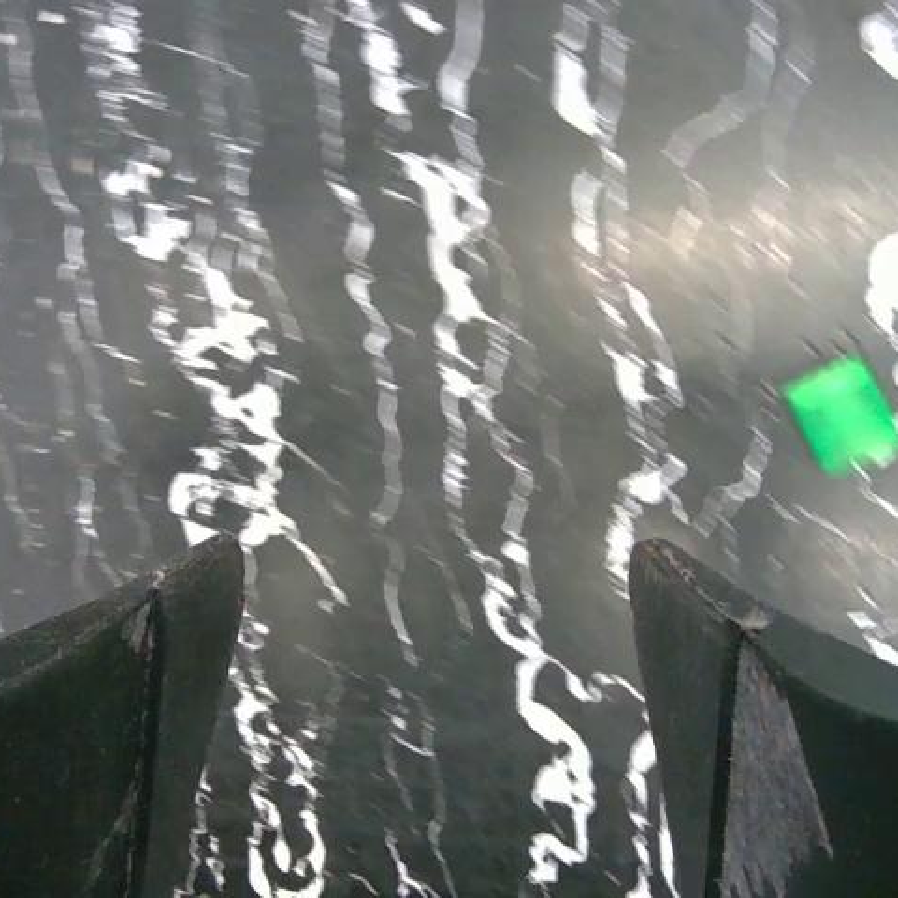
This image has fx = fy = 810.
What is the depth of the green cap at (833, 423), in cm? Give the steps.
True size ≈ 2.7 cm
Edge pixels: (805, 438), (886, 398)
Size in the image = sqrt((886 - 805)^2 + (438 - 398)^2) = 90 px
Distance = focal length * true size / size in the image = 810 * 2.7 / 90 = 24.3 cm
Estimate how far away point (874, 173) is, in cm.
25.9
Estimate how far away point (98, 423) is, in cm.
36.4
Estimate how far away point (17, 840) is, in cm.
7.5
